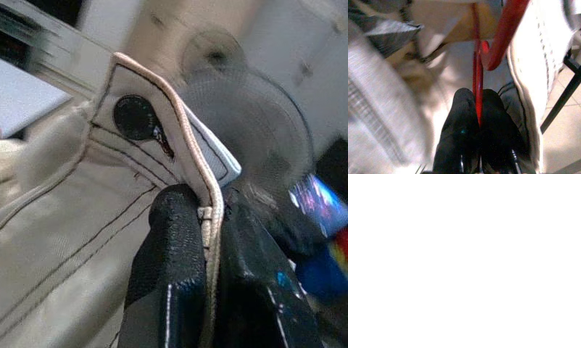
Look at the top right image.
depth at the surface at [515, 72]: 0.065 meters
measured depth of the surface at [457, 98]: 0.077 meters
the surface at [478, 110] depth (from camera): 0.069 meters
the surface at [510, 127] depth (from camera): 0.064 meters
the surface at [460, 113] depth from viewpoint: 0.065 meters
